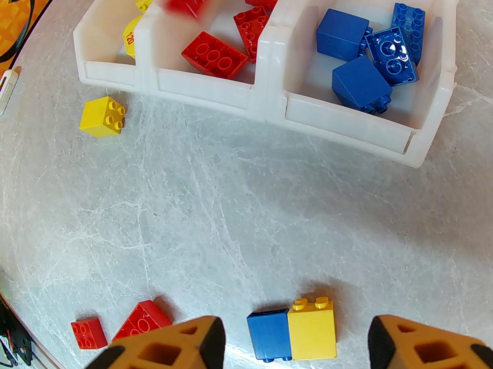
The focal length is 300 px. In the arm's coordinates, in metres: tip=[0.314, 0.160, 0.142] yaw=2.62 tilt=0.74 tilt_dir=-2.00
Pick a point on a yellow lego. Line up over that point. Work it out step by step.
Yellow lego: at (312, 330)
Going straight down, the gripper lands at: (307, 281)
Error right in the picture ≈ 0.004 m
Error up in the picture ≈ -0.033 m
Picture right, in the arm's axes = (cos(yaw), sin(yaw)) = (cos(2.62), sin(2.62)) = (-0.867, 0.498)
Picture up, in the arm's axes = (-sin(yaw), cos(yaw)) = (-0.498, -0.867)
Move = error right × picture right + error up × picture up = 0.004 × (-0.867, 0.498) + (-0.033) × (-0.498, -0.867) = (0.013, 0.031) m
Goal = tip + move = (0.314, 0.160) + (0.013, 0.031) = (0.327, 0.191) m
Length of the move = √(0.013² + 0.031²) = 0.034 m
Lined up before moving (within 0.02 m)? 0.034 ≥ 0.02, so no
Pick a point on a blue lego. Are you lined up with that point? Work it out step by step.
Blue lego: at (268, 336)
Going straight down, the gripper lands at: (307, 281)
Error right in the picture ≈ -0.029 m
Error up in the picture ≈ -0.043 m
Picture right, in the arm's axes = (cos(yaw), sin(yaw)) = (cos(2.62), sin(2.62)) = (-0.867, 0.498)
Picture up, in the arm's axes = (-sin(yaw), cos(yaw)) = (-0.498, -0.867)
Move = error right × picture right + error up × picture up = -0.029 × (-0.867, 0.498) + (-0.043) × (-0.498, -0.867) = (0.047, 0.023) m
Goal = tip + move = (0.314, 0.160) + (0.047, 0.023) = (0.361, 0.183) m
Length of the move = √(0.047² + 0.023²) = 0.052 m
Lined up (within 0.02 m)? 0.052 ≥ 0.02, so no
